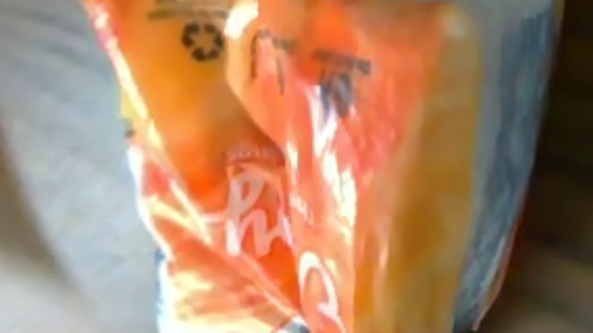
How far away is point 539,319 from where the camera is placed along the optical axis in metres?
0.09

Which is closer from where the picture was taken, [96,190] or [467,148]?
[467,148]

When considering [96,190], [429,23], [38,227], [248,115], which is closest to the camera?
[429,23]

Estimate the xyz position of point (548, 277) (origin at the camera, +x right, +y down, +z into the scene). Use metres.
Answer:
(0.033, 0.014, 0.085)

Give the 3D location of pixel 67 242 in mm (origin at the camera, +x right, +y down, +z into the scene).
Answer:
(-51, 17, 163)

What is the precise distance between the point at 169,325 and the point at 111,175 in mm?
48

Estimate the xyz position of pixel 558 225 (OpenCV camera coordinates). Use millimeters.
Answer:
(32, 7, 81)

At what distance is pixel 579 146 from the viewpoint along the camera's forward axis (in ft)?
0.24

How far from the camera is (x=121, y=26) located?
0.253 ft

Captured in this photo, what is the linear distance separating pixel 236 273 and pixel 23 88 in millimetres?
80

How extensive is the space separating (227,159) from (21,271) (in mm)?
126

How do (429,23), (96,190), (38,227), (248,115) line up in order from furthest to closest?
(38,227) > (96,190) > (248,115) > (429,23)

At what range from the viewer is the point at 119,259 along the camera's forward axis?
5.95 inches

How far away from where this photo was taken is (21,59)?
0.462ft

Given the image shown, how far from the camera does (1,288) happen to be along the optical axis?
0.20 metres

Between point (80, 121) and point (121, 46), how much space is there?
0.208 feet

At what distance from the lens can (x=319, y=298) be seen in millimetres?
67

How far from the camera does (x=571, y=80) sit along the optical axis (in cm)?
7.2

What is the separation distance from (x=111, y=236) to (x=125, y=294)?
0.01 meters

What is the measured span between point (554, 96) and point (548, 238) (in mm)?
19

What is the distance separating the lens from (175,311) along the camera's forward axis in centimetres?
9.7

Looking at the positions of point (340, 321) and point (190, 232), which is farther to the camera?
point (190, 232)

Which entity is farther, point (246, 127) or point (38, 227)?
point (38, 227)
